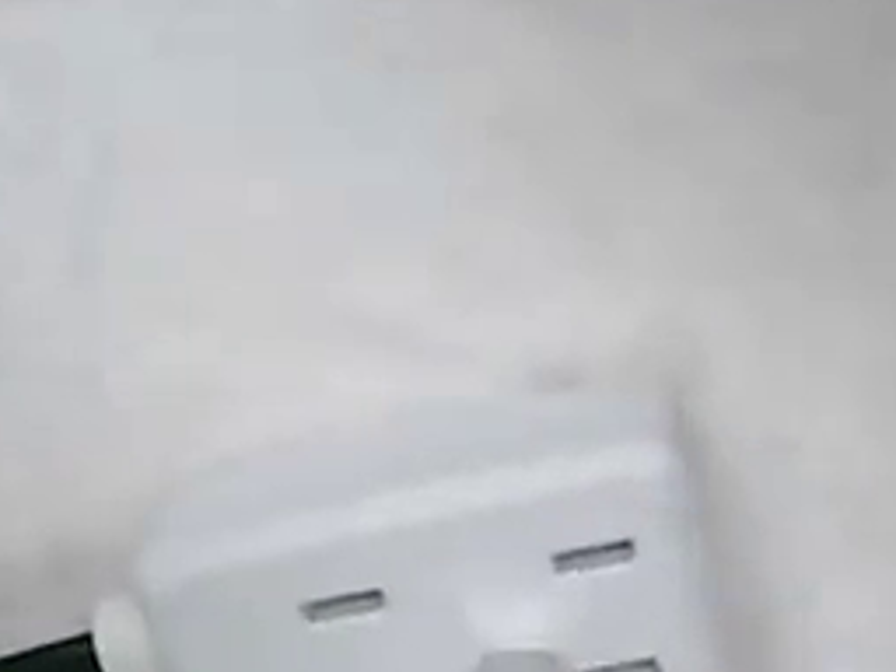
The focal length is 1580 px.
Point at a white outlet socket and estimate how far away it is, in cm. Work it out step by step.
Location: (323, 589)
Endpoints: (153, 648), (699, 543)
Apparent span = √((699 - 153)² + (648 - 543)²) = 556 px
Real span ≈ 5.0 cm
Distance = focal length · real span / apparent span = 1580 · 5.0 / 556 = 14.2 cm
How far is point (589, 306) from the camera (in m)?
0.142
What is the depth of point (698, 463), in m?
0.150
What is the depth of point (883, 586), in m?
0.158
